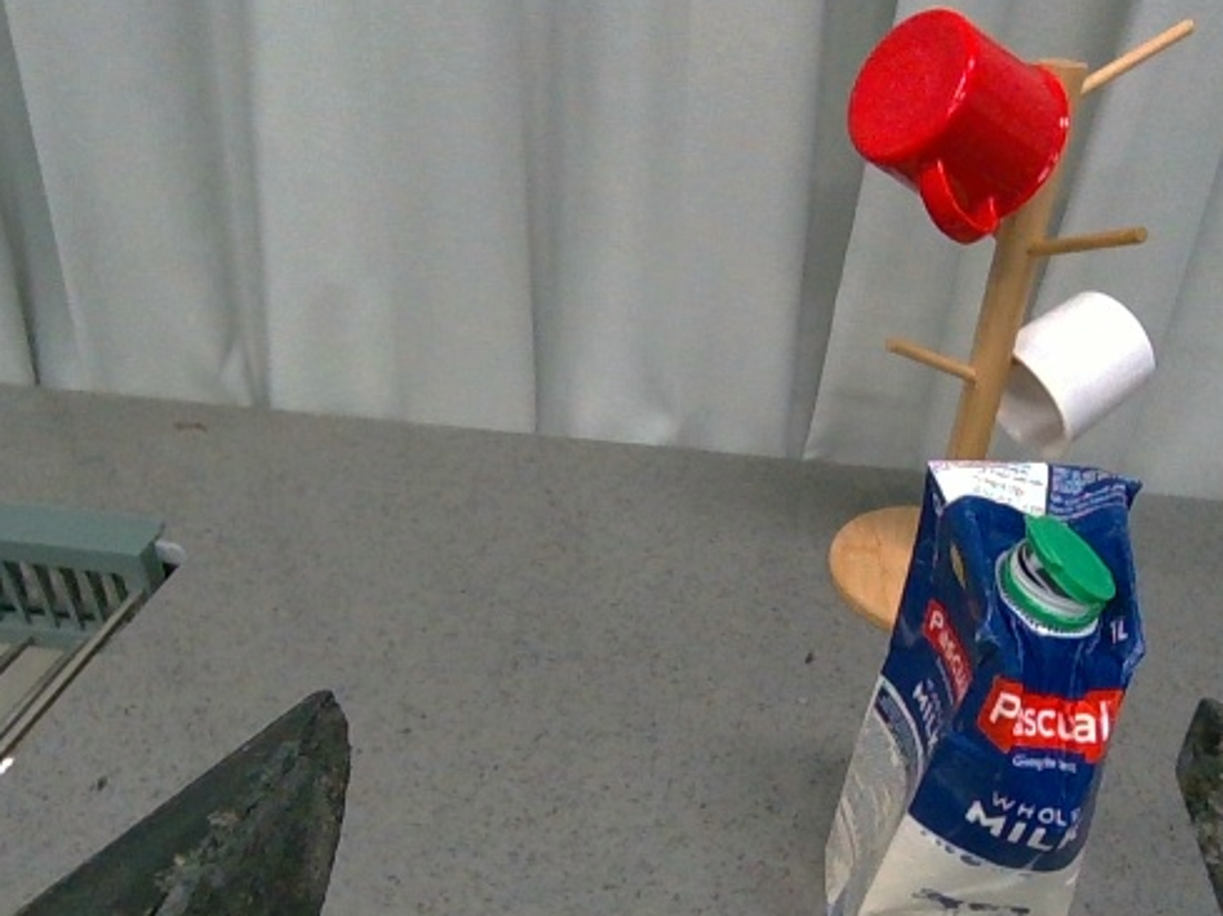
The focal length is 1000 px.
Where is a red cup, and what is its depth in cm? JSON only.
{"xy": [954, 123], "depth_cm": 39.7}
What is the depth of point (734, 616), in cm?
56.8
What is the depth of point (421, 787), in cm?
44.9
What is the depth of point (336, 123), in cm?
62.5
